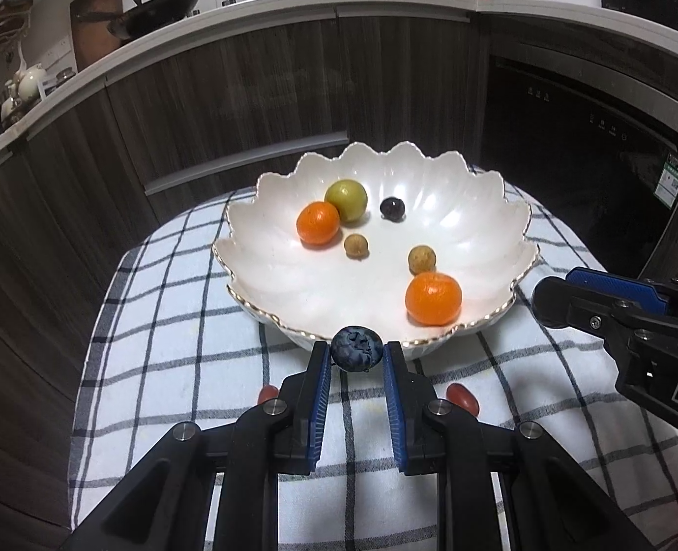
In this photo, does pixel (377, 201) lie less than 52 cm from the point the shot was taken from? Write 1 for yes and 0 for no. 1
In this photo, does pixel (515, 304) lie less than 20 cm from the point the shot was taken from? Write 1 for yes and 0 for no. 0
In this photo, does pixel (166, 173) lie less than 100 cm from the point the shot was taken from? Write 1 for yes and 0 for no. 1
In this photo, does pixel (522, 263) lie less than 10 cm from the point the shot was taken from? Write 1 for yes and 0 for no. 0
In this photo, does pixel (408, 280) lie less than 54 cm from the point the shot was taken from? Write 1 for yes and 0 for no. 1
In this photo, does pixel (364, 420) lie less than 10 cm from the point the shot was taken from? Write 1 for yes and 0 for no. 0
